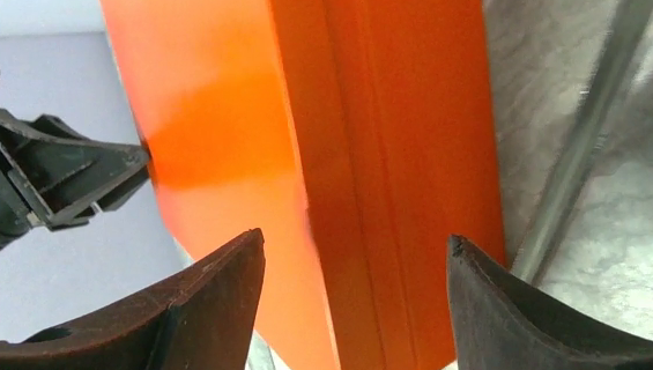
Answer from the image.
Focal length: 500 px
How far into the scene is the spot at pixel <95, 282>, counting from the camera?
823mm.

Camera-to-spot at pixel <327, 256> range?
152mm from the camera.

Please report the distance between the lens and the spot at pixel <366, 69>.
Somewhere near 146mm.

